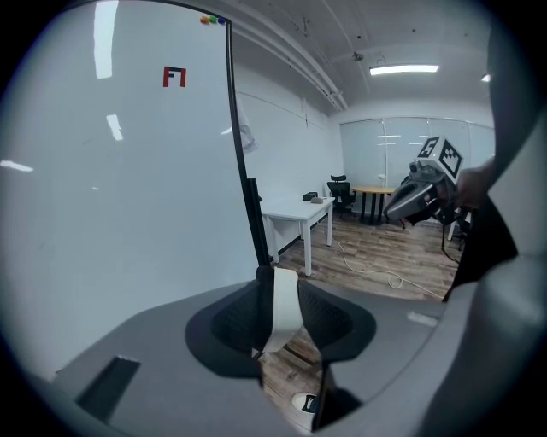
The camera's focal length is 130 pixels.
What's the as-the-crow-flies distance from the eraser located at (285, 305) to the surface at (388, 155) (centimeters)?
386 centimetres
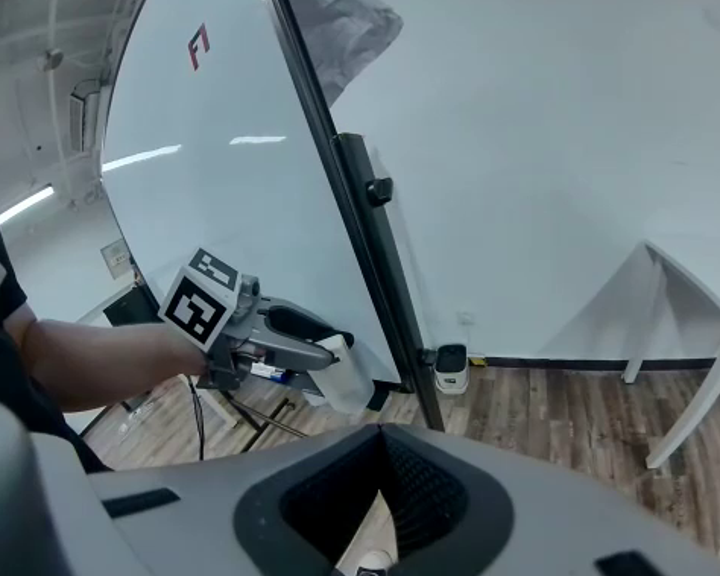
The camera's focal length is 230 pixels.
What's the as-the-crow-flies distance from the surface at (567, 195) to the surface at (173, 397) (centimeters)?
375 centimetres
